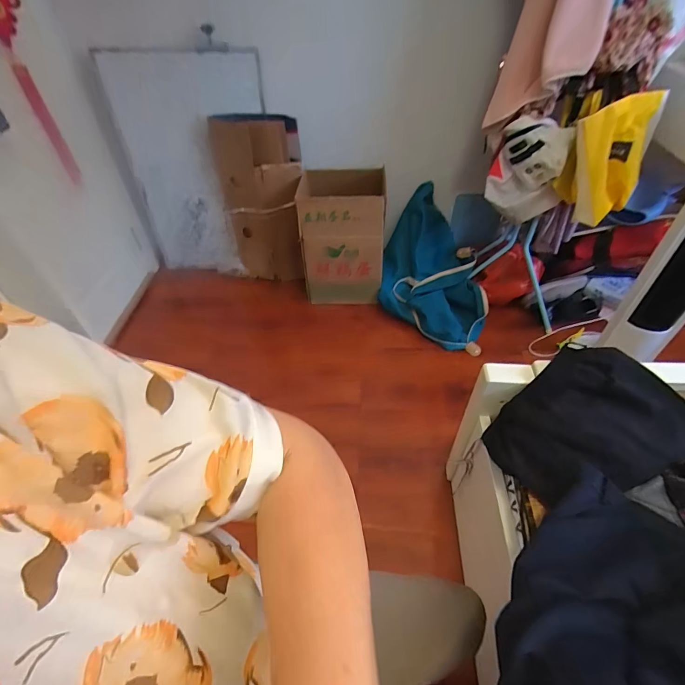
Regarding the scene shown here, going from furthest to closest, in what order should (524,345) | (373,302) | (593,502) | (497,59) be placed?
(373,302) → (524,345) → (497,59) → (593,502)

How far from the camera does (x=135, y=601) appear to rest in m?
0.206

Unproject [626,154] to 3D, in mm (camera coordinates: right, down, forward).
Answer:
(856, -567, 1123)

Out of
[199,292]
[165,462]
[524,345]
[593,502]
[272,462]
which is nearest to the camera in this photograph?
[165,462]

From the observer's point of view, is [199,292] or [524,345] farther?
[199,292]

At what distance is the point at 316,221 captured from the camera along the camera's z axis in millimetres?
1339

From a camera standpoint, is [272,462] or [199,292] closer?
[272,462]

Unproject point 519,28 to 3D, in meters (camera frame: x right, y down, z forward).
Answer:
(0.468, -0.831, 0.984)

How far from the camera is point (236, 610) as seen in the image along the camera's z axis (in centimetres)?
26.0

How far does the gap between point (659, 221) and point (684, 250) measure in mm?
548

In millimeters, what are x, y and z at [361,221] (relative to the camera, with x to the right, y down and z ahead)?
(68, -437, 1348)

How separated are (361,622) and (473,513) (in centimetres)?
92.3

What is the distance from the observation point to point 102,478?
19.7cm

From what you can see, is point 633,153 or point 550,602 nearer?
point 550,602

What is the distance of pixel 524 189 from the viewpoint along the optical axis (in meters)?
1.233

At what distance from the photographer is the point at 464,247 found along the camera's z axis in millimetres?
1522

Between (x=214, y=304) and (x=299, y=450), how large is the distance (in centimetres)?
154.1

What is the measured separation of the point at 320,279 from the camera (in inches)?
60.89

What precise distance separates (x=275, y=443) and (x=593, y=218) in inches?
55.18

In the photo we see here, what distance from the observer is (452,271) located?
1.500 metres

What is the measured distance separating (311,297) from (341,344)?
28.1 centimetres

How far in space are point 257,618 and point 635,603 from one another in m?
0.498

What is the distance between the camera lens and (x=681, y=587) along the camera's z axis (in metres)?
0.490
